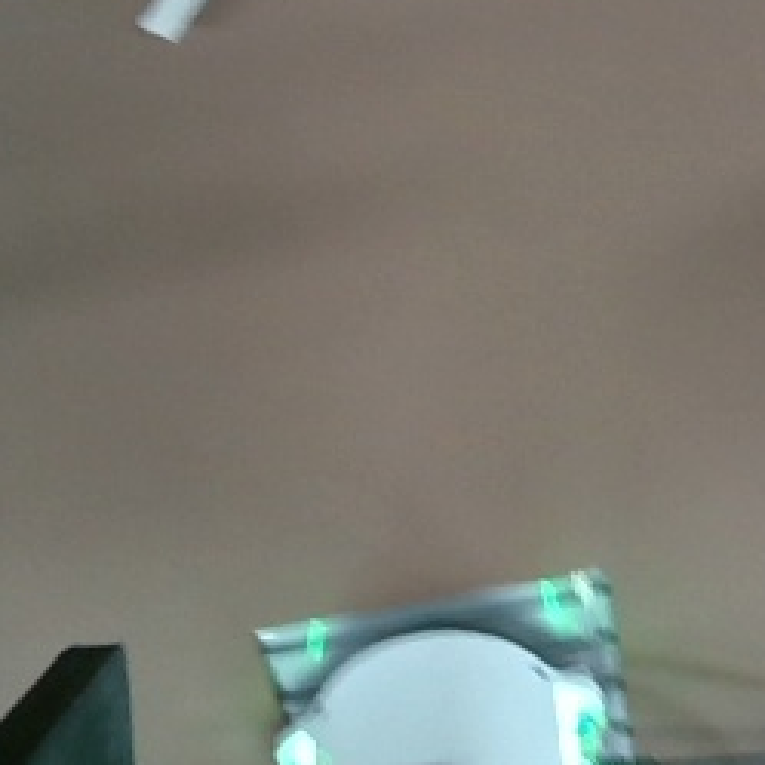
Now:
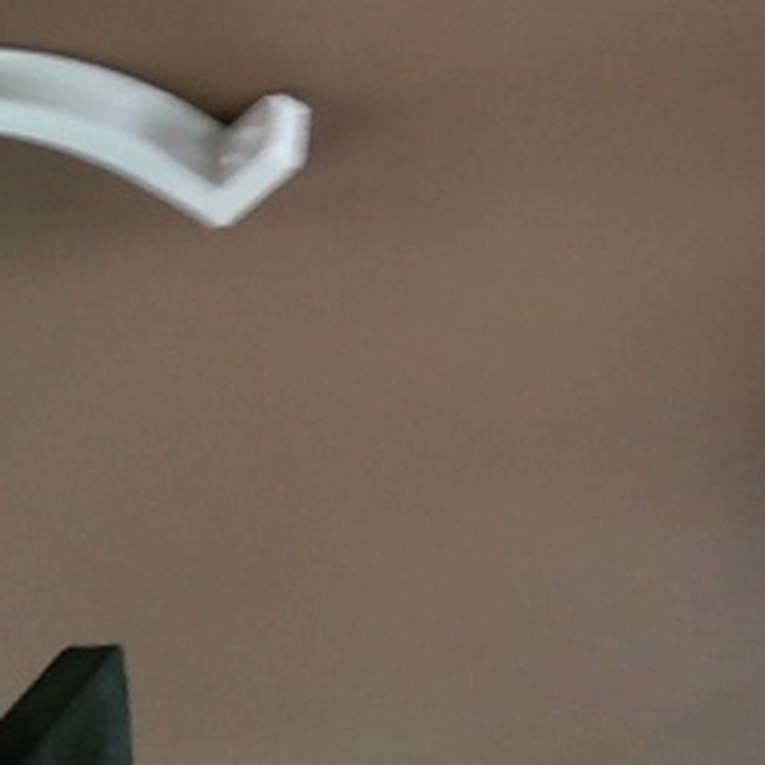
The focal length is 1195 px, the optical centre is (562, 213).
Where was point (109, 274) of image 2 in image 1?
out of view
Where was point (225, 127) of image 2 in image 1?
out of view
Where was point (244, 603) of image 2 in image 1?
[457, 58]
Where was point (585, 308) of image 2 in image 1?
out of view
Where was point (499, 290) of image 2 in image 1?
out of view
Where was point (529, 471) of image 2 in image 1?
out of view
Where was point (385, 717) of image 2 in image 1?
[565, 183]
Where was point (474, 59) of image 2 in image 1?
out of view
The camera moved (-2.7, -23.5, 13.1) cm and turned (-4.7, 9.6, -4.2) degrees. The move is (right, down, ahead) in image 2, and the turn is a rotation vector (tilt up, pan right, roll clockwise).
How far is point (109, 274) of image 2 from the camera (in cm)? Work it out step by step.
Match in image 1: out of view, so can't triangulate
Estimated depth ≈ 29.4 cm
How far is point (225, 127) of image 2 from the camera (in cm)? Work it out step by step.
Match in image 1: out of view, so can't triangulate
Estimated depth ≈ 28.0 cm
